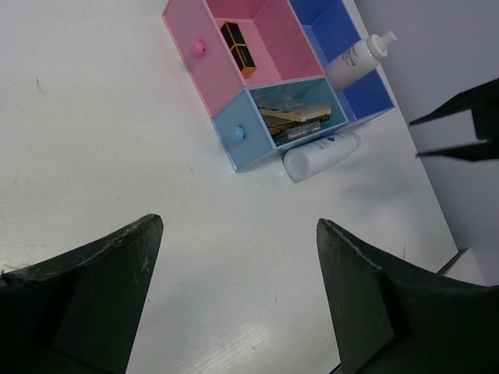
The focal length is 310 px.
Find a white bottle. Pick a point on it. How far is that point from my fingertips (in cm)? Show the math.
Where the fingertips would meet: pixel (237, 224), depth ≈ 14.9 cm
White bottle: pixel (359, 60), depth ≈ 41.4 cm
Forward = object depth − fingertip depth = 41.4 − 14.9 = 26.5 cm
Right of the fingertips ≈ 15.6 cm
Down from the fingertips ≈ -19.3 cm
Distance = √(forward² + right² + down²) = √(26.5² + 15.6² + (-19.3)²) = 36.3 cm
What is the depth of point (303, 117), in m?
0.372
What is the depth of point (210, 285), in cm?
31.6
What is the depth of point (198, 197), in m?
0.339
